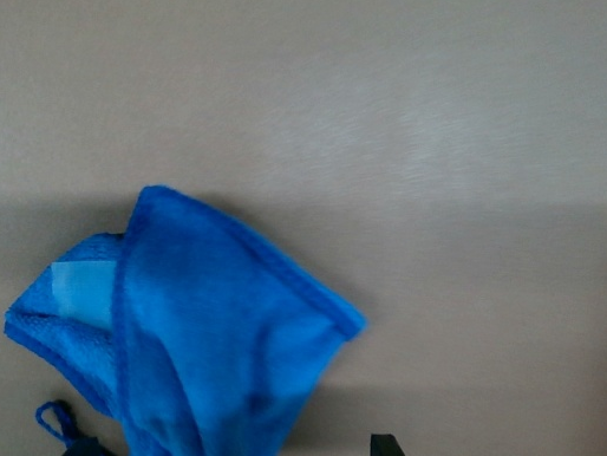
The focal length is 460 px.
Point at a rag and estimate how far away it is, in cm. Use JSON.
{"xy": [204, 347], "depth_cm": 15.6}
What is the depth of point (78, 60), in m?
0.166
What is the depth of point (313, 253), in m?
0.179
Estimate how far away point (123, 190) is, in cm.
17.5
